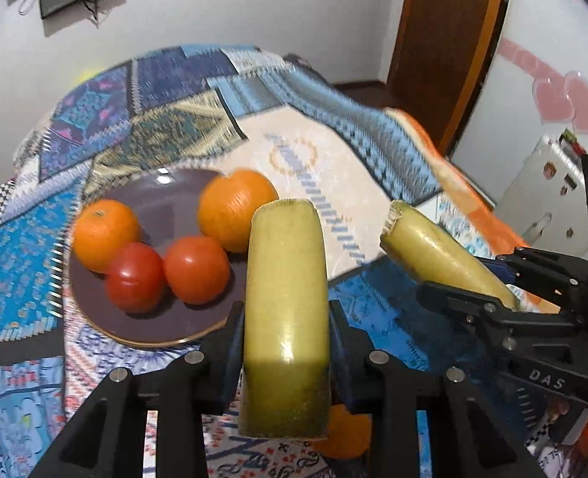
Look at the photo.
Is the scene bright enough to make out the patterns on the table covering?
Yes, the scene is well lit and the patterns show clearly.
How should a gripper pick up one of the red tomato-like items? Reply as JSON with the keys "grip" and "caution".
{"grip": "close gently around its sides", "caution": "avoid squeezing, as it may bruise or roll away"}
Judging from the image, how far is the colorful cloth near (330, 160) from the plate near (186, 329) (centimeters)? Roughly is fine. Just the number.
22
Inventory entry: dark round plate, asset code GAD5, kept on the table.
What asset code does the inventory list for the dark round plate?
The plate's asset code is GAD5.
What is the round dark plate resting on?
A patchwork cloth
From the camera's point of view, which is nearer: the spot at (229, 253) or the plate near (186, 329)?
plate near (186, 329)
